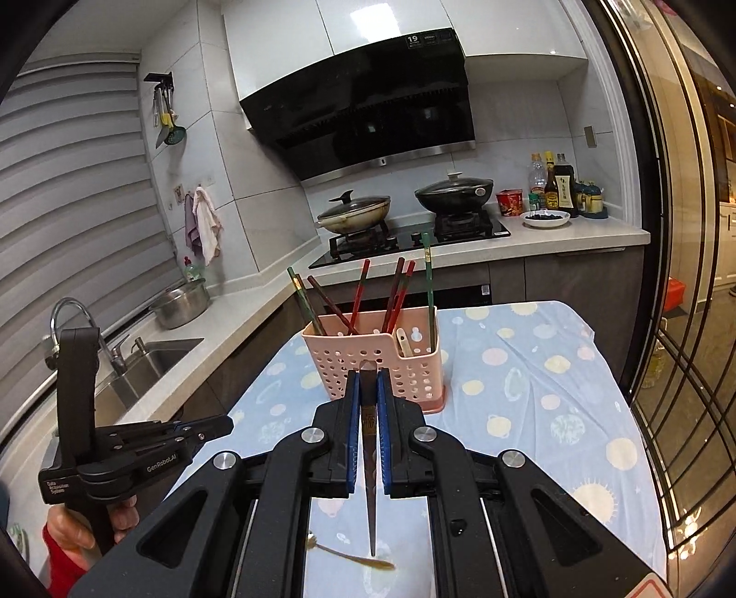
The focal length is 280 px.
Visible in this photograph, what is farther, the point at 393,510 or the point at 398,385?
the point at 398,385

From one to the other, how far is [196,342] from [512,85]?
1692 mm

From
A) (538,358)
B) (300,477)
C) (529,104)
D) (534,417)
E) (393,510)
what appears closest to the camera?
(300,477)

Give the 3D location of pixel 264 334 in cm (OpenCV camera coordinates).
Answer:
(-33.1, 7.9, 85.4)

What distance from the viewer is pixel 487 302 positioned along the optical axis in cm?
89.6

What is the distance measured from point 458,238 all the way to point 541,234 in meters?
0.298

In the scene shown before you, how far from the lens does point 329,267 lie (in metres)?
1.049

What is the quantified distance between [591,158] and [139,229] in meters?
2.027

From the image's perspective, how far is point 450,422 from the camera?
1.206 feet

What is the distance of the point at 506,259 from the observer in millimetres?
808

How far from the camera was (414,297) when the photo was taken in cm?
95.1

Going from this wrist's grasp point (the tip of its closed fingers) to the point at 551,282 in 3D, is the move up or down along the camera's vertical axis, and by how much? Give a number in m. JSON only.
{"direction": "up", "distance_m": 0.124}

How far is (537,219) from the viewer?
87.6 centimetres

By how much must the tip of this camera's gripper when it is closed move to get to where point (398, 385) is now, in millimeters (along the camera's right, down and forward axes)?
(38, 69, 257)

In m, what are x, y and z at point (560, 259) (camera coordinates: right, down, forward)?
(0.607, -0.160, 0.753)

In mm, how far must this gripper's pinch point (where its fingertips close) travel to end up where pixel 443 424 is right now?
287

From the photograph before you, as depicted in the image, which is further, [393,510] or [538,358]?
[538,358]

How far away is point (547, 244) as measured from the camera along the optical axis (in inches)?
29.10

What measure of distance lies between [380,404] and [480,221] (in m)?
1.077

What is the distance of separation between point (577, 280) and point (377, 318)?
0.773m

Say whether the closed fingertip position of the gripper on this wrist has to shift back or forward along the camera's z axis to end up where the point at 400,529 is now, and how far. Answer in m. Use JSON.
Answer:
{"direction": "forward", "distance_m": 0.114}

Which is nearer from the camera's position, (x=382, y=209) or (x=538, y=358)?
(x=538, y=358)

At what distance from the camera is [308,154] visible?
120.9cm

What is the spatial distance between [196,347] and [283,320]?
33.5 centimetres

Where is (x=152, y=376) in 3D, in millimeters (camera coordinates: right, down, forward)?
(-783, 243, 789)

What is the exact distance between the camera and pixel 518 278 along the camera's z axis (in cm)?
82.7

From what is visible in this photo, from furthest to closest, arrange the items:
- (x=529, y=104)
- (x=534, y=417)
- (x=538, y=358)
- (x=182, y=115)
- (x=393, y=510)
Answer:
(x=529, y=104)
(x=182, y=115)
(x=538, y=358)
(x=534, y=417)
(x=393, y=510)
